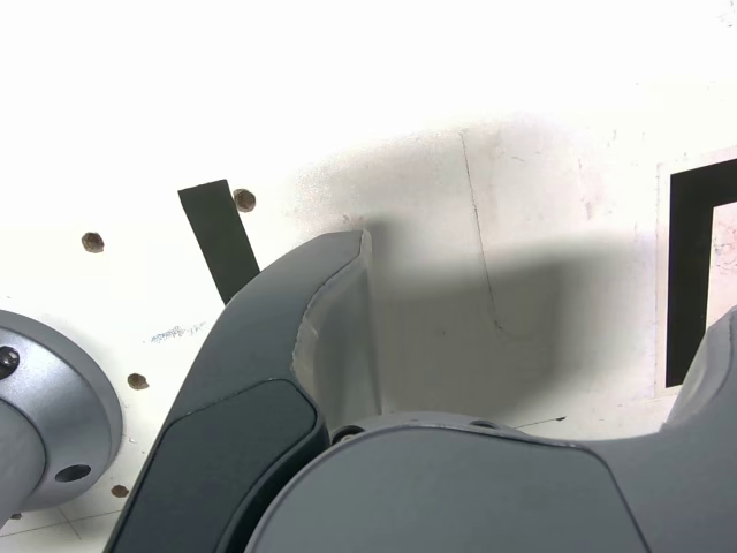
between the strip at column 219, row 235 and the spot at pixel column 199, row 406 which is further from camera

As for the strip at column 219, row 235 and the spot at pixel column 199, row 406, the farther away is the strip at column 219, row 235.

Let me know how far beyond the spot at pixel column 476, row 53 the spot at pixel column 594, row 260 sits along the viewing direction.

The depth gap between the spot at pixel column 476, row 53 and the farther spot at pixel column 594, row 260 is 0.032 m.

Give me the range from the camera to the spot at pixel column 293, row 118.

The spot at pixel column 293, row 118 is at a depth of 0.164 m.

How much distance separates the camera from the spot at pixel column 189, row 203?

The spot at pixel column 189, row 203 sits 0.174 m from the camera.

